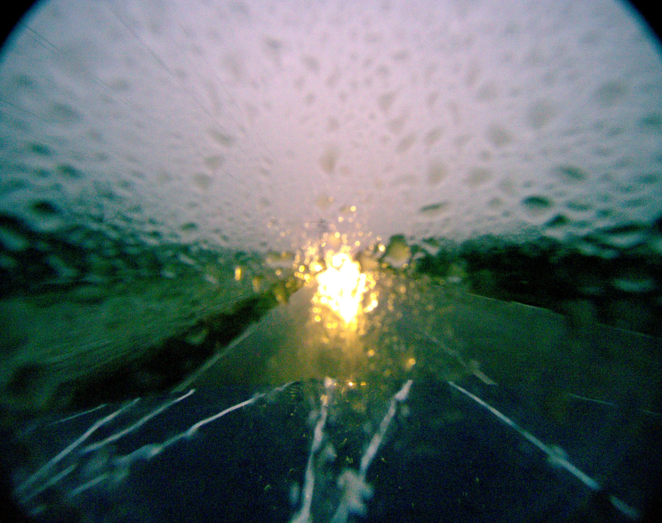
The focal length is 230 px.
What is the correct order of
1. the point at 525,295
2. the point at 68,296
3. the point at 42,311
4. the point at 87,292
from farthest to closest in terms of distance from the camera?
the point at 87,292
the point at 68,296
the point at 42,311
the point at 525,295

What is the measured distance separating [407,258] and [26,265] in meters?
66.7

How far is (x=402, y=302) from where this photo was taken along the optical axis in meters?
8.94

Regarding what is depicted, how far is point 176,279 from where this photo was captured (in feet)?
204

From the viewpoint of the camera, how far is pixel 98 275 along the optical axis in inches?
2099

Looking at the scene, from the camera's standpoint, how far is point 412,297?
33.7 ft

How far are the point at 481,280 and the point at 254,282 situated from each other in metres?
43.5

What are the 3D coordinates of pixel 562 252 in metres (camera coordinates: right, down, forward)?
(18.54, -0.92, 18.74)

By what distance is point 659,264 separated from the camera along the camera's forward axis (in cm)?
1227

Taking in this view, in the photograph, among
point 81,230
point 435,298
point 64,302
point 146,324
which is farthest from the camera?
point 81,230

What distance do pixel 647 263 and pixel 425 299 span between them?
46.0 feet

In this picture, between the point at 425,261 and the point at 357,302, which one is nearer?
the point at 357,302

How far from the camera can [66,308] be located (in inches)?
979

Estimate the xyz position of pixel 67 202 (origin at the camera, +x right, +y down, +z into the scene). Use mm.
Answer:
(-54648, -12669, 48000)

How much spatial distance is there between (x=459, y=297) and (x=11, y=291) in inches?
2503

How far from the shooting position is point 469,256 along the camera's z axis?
104ft

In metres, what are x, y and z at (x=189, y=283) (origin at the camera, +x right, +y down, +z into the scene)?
(-31.44, 4.33, 51.12)

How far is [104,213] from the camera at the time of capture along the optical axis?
55418mm

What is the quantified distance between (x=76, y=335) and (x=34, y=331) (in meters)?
4.60

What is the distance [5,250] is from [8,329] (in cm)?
3251

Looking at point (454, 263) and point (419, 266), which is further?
point (419, 266)

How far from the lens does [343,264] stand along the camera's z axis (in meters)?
25.9

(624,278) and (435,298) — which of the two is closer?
(435,298)
